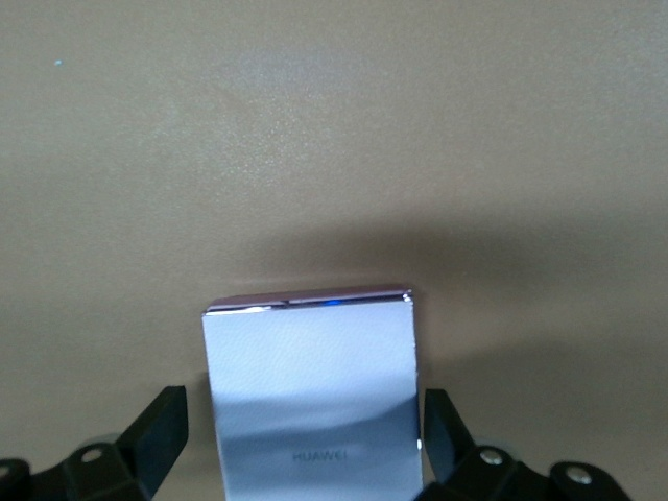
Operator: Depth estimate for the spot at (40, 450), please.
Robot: approximately 17.0 centimetres
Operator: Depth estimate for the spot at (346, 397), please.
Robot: approximately 13.5 centimetres
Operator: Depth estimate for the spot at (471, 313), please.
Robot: approximately 15.3 centimetres
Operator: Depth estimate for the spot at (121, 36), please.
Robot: approximately 14.8 centimetres
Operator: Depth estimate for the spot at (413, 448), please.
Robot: approximately 13.7 centimetres
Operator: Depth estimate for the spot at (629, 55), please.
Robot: approximately 13.8 centimetres
